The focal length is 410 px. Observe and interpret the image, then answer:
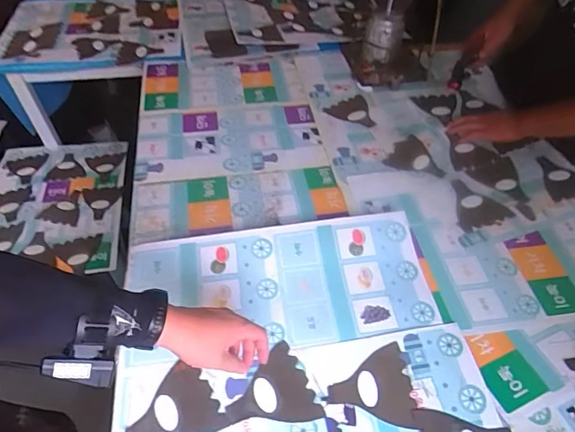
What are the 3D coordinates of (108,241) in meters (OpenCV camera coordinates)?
(-0.485, 0.070, 1.126)

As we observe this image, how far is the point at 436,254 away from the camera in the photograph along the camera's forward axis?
2.529 feet

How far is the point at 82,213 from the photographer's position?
118.5 centimetres

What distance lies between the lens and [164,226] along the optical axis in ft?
2.625

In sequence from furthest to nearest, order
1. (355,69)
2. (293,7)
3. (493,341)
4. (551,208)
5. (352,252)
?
(293,7) > (355,69) > (551,208) > (352,252) > (493,341)

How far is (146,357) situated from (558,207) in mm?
828

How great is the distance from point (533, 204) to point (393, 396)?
1.673 ft

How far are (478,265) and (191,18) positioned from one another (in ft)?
4.063

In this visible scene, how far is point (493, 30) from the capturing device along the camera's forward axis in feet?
3.050

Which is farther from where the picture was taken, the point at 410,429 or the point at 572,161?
the point at 572,161

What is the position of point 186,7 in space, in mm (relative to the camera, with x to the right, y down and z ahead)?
(-355, -730, 1458)

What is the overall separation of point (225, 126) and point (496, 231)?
650mm

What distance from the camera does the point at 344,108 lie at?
1061mm

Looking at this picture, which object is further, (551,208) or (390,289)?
(551,208)

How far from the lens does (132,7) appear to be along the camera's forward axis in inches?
55.88

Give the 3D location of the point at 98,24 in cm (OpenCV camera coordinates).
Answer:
(-60.8, -61.3, 133.1)

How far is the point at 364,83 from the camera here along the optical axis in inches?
44.48

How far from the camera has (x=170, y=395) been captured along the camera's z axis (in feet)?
1.971

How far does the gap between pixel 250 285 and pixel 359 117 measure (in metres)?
0.540

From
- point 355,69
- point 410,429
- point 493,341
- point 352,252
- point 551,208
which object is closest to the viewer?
point 410,429

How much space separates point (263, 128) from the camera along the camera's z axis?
1024mm

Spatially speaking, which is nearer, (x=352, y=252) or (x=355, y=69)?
(x=352, y=252)

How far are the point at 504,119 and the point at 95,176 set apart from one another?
44.89 inches
